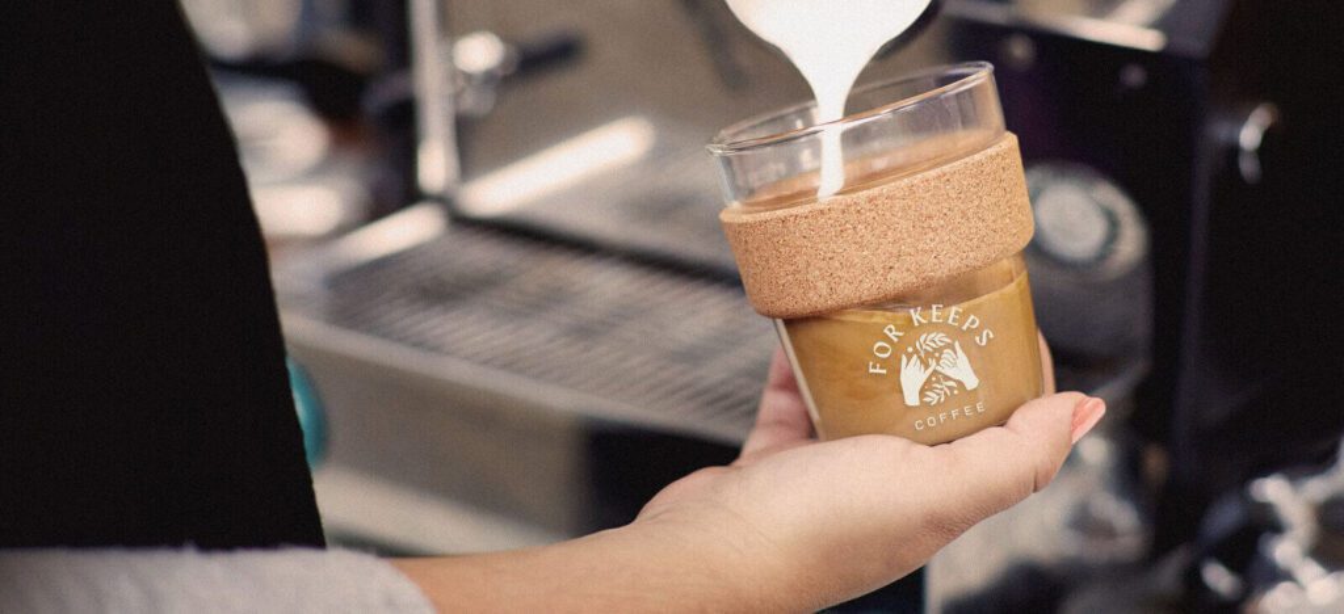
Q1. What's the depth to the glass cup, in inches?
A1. Approximately 27.0 inches

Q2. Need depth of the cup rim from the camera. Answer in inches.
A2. Approximately 26.6 inches

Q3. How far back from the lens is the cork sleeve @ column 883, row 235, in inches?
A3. Approximately 26.4 inches

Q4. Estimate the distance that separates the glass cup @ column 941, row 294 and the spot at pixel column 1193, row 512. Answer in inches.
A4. Approximately 12.6 inches

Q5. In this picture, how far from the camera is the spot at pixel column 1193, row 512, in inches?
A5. Approximately 37.8 inches

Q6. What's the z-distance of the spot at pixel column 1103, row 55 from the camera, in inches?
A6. Approximately 35.4 inches

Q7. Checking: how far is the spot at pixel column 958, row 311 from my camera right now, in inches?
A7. Approximately 27.1 inches

